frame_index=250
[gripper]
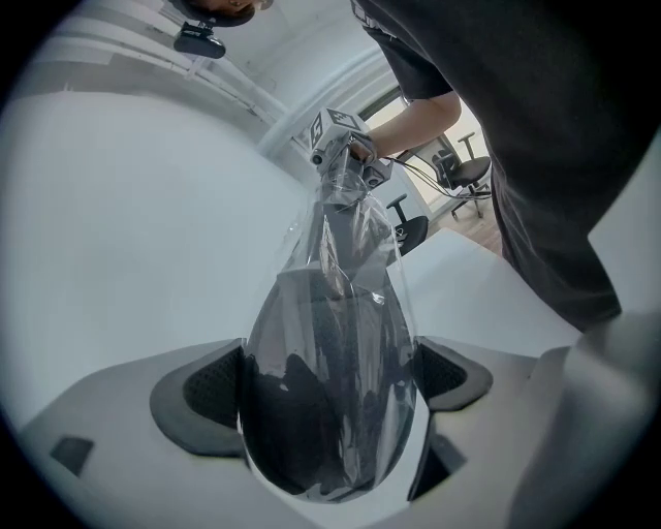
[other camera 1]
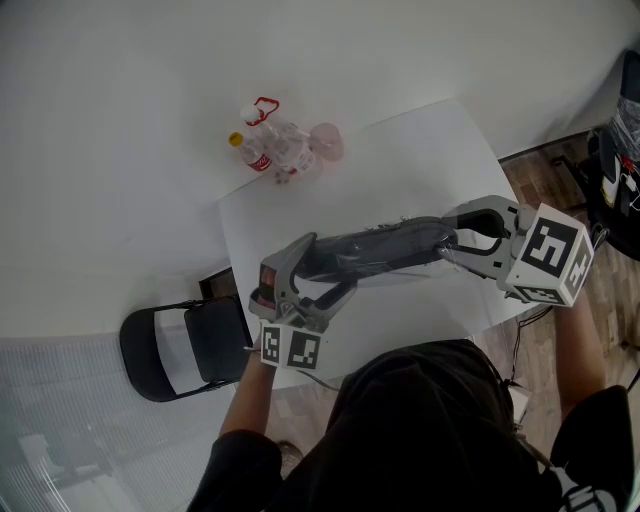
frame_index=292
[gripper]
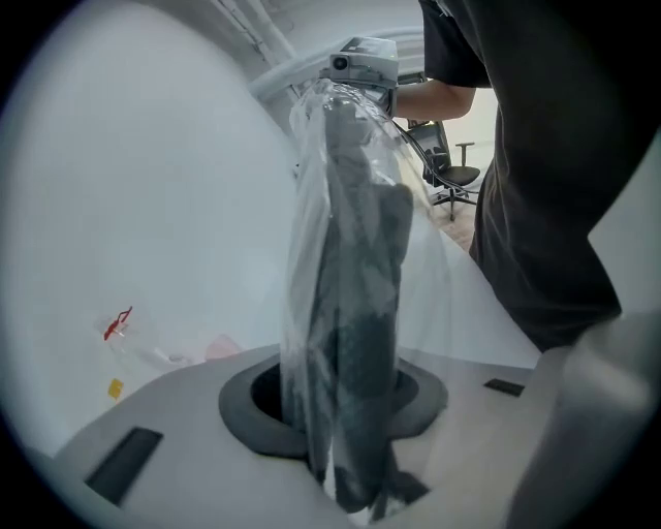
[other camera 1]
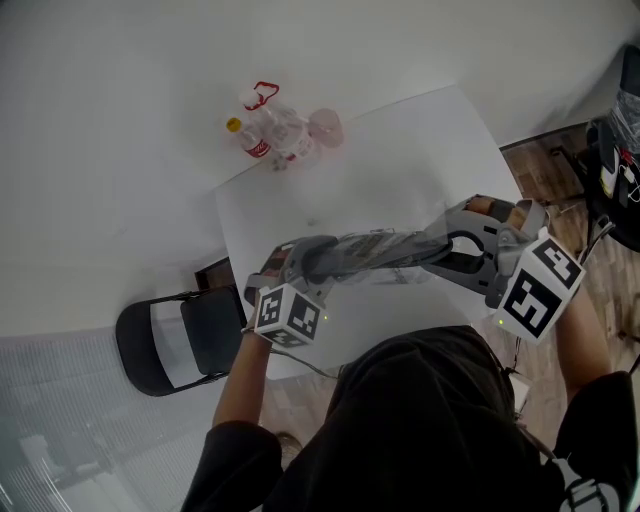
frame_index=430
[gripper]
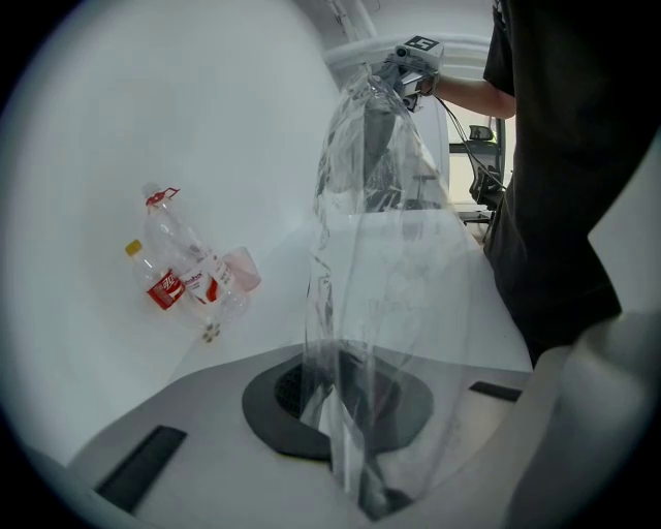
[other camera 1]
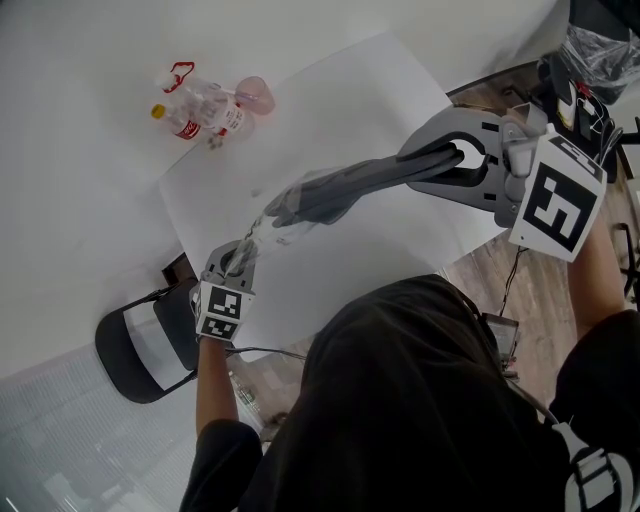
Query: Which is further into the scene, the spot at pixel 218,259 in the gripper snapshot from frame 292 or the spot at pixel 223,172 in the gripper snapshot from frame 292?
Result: The spot at pixel 223,172 in the gripper snapshot from frame 292
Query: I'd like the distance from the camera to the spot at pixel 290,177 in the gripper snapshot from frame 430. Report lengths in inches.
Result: Around 22.3 in
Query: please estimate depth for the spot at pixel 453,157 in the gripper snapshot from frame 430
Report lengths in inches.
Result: Around 61.9 in
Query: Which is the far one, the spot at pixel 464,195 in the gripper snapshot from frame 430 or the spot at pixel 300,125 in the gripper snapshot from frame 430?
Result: The spot at pixel 464,195 in the gripper snapshot from frame 430
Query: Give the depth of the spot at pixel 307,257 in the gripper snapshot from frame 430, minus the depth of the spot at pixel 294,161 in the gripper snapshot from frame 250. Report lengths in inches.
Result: -56.9 in
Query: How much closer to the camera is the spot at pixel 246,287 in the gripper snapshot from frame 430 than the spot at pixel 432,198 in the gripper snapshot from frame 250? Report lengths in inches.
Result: 68.5 in
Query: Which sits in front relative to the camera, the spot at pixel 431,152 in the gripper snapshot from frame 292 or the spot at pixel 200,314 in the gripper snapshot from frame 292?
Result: The spot at pixel 200,314 in the gripper snapshot from frame 292
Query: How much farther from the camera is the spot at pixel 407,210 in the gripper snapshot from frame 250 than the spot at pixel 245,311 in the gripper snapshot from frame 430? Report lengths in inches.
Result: 67.5 in
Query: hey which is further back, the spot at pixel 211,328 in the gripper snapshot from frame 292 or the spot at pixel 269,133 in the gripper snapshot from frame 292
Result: The spot at pixel 269,133 in the gripper snapshot from frame 292
